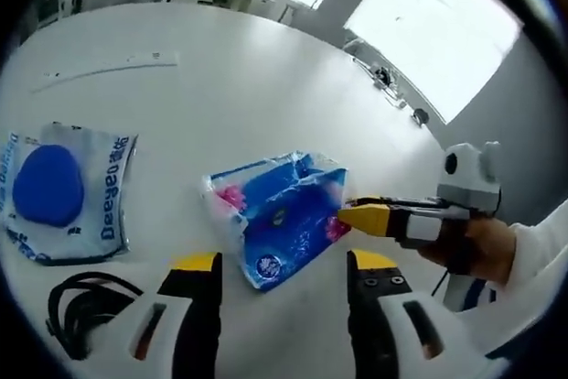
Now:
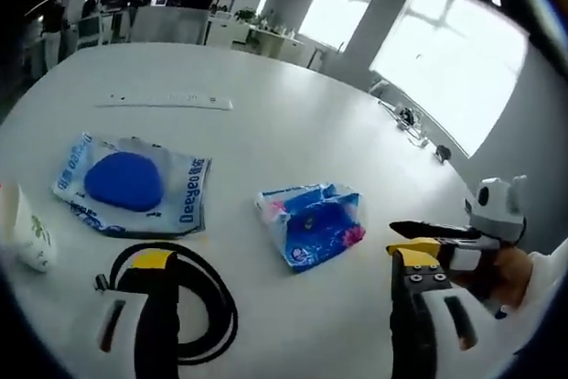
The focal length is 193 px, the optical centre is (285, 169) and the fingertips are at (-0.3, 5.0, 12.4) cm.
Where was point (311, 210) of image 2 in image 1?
[281, 200]
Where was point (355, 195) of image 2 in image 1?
[341, 171]
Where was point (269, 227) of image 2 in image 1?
[222, 230]
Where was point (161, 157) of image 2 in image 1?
[80, 142]
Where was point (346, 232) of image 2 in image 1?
[329, 219]
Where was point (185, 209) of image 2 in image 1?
[105, 218]
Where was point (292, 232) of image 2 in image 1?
[254, 236]
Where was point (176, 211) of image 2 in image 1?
[96, 221]
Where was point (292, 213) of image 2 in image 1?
[250, 216]
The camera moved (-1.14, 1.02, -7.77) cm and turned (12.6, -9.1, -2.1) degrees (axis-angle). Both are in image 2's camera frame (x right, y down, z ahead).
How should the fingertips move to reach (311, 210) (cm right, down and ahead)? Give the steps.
In image 1: (281, 200)
Lens distortion: small
Without the rotation = (281, 200) rotated by (-12.6, 9.1, 2.1) degrees = (311, 247)
Disparity in y = 247 - 210 = 37 px
Pixels from centre = 247 - 169 = 78 px
Depth = (focal length · move down - pixels from centre · move ahead) / disparity = (193 · 1.02 - 78 · (-7.77)) / 37 = (196.86 - (-606.06)) / 37 = 802.92 / 37 = 21.7 cm
Right of the camera = (x - centre x) · depth / focal length = (311 - 285) · 21.7 / 193 = 2.9 cm
Down from the camera = (y - centre y) · depth / focal length = (210 - 169) · 21.7 / 193 = 4.6 cm
From the fingertips = (right, down, depth) - fingertips = (2.9, 4.6, 21.7) - (-0.3, 5.0, 12.4) = (3.2, -0.4, 9.3) cm
Between the fingers? no
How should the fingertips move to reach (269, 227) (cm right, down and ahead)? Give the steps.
In image 1: (222, 230)
Lens distortion: small
Without the rotation = (222, 230) rotated by (-12.6, 9.1, 2.1) degrees = (247, 275)
Disparity in y = 275 - 227 = 48 px
Pixels from centre = 275 - 169 = 106 px
Depth = (focal length · move down - pixels from centre · move ahead) / disparity = (193 · 1.02 - 106 · (-7.77)) / 48 = (196.86 - (-823.62)) / 48 = 1020.48 / 48 = 21.3 cm
Right of the camera ≈ -1.8 cm
Down from the camera ≈ 6.6 cm
From the fingertips = (right, down, depth) - fingertips = (-1.8, 6.6, 21.3) - (-0.3, 5.0, 12.4) = (-1.5, 1.6, 8.9) cm
Between the fingers? no
